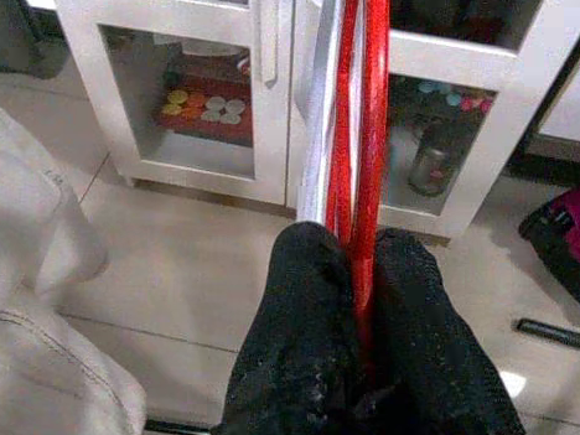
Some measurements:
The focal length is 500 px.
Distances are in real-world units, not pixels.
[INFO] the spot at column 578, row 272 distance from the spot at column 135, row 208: 83.4 cm
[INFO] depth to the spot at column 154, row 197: 102.7 cm
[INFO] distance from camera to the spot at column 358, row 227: 8.3 cm
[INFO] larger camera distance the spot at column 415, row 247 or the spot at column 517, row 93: the spot at column 517, row 93
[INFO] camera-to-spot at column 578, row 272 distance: 86.2 cm
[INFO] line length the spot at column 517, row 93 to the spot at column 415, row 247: 65.3 cm
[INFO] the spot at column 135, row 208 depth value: 101.0 cm
